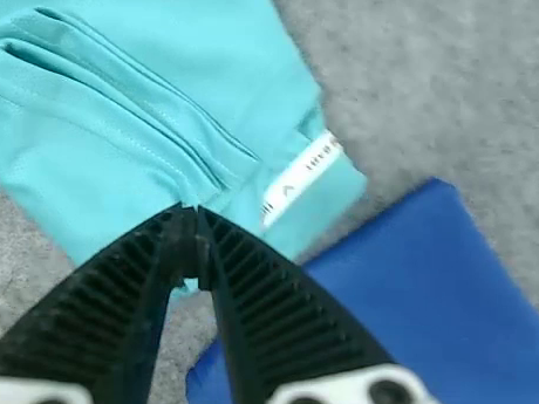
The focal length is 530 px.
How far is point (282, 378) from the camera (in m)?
0.083
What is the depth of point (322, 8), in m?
0.221
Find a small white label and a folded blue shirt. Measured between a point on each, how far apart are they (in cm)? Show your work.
Small white label: at (305, 168), depth: about 20.6 cm
Folded blue shirt: at (448, 320), depth: about 25.8 cm
Difference across the image: about 10.7 cm
Depth difference = 25.8 - 20.6 = 5.2 cm
Straight-line distance = sqrt(difference across the image^2 + depth difference^2) = sqrt(10.7^2 + 5.2^2) = 11.9 cm
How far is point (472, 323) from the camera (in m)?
0.259
